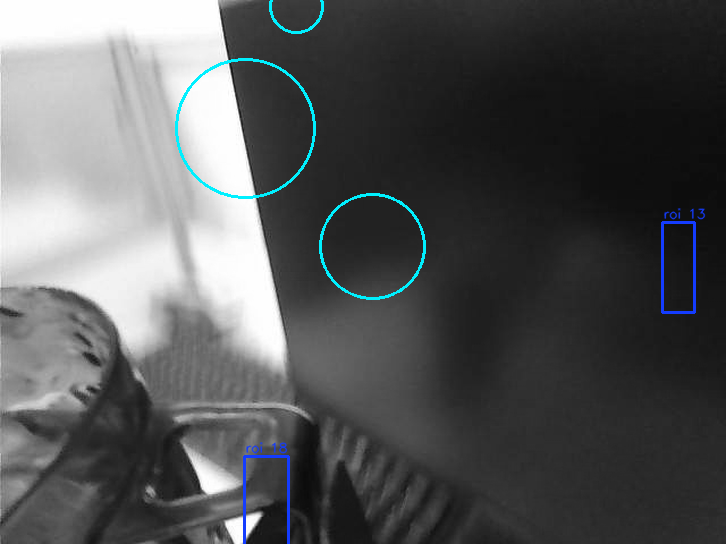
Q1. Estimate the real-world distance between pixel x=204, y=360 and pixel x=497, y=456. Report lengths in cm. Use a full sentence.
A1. Pixel x=204, y=360 and pixel x=497, y=456 sit about 39.8 centimeters from each other.

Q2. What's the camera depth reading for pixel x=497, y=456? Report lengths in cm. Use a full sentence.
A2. The photo places pixel x=497, y=456 at a depth of 28.2 centimeters.

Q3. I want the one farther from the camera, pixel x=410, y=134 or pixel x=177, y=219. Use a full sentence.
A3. In terms of distance to the camera, between pixel x=410, y=134 and pixel x=177, y=219 the larger belongs to pixel x=177, y=219.

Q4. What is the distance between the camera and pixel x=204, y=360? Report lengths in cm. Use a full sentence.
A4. The camera sees pixel x=204, y=360 at a depth of 58.7 centimeters.

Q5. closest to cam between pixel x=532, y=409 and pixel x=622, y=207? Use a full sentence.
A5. Of pixel x=532, y=409 and pixel x=622, y=207, the shallower in depth is pixel x=622, y=207.

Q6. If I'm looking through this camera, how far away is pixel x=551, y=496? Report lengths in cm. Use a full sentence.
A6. From where the picture was taken, pixel x=551, y=496 is about 26.7 centimeters away.

